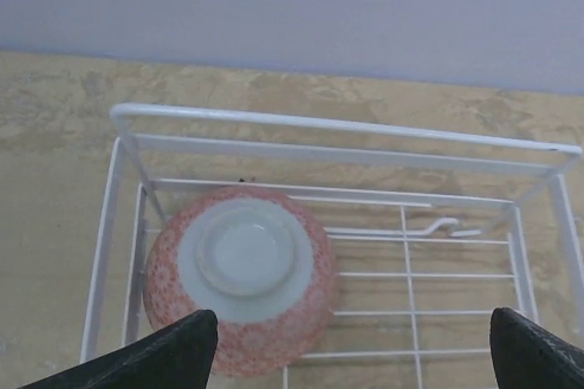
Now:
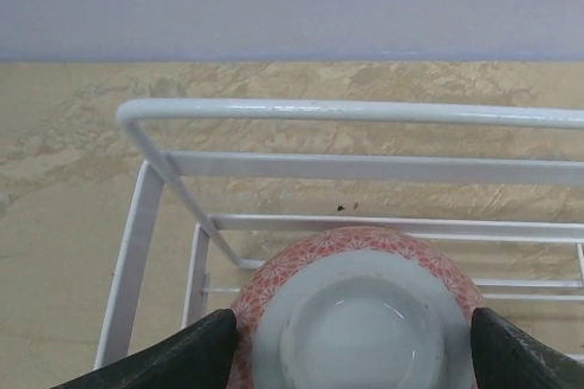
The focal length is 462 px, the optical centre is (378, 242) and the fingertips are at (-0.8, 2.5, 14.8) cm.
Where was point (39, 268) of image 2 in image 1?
out of view
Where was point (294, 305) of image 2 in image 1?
[203, 229]
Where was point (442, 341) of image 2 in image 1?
[292, 246]
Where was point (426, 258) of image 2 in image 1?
[286, 203]
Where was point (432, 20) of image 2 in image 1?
[312, 45]
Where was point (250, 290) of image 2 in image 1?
[173, 223]
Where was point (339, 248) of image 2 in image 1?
[231, 197]
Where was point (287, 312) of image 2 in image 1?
[199, 233]
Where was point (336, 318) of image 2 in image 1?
[229, 236]
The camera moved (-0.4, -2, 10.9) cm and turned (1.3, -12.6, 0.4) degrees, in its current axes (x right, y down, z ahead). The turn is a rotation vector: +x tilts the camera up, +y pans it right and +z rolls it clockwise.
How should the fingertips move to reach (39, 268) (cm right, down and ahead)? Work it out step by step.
Same point in image 1: out of view, so can't triangulate
Depth ≈ 24.3 cm
Right of the camera ≈ -18.1 cm
Down from the camera ≈ 1.4 cm
Offset = (right, down, depth) − fingertips = (-18.1, 1.4, 24.3) − (-0.8, 2.5, 14.8) = (-17.3, -1.1, 9.5) cm
Between the fingers? no
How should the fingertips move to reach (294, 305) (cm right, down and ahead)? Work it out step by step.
Same point in image 1: (203, 229)
Lens distortion: small
Without the rotation = (203, 229) rotated by (-1.3, 12.6, -0.4) degrees = (312, 241)
Shift in y = 241 − 305 = -64 px
Pixels from centre = 241 − 242 = -1 px
Depth = (focal length × move down − pixels from centre × move ahead) ÷ shift = (462 × (-2) − (-1) × 10.9) ÷ (-64) = (-924 − (-10.9)) ÷ (-64) = -913.1 ÷ (-64) = 14.3 cm
Right of the camera = (x − centre x) × depth ÷ focal length = (294 − 378) × 14.3 ÷ 462 = -2.6 cm
Down from the camera = (y − centre y) × depth ÷ focal length = (305 − 242) × 14.3 ÷ 462 = 2.0 cm
Offset = (right, down, depth) − fingertips = (-2.6, 2.0, 14.3) − (-0.8, 2.5, 14.8) = (-1.8, -0.5, -0.5) cm
Between the fingers? yes
